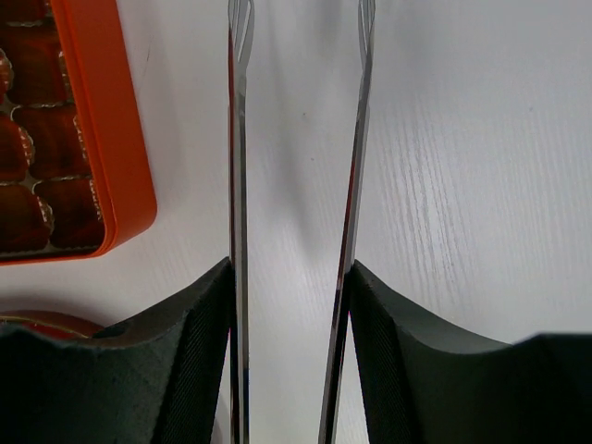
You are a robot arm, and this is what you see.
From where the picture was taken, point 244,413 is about 30.3cm away.
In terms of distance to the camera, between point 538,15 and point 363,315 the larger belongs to point 538,15.
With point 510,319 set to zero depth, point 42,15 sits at -6.6cm.
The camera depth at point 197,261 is 27.2cm.
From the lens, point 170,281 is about 27.8cm away.
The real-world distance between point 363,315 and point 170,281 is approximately 20.9cm.
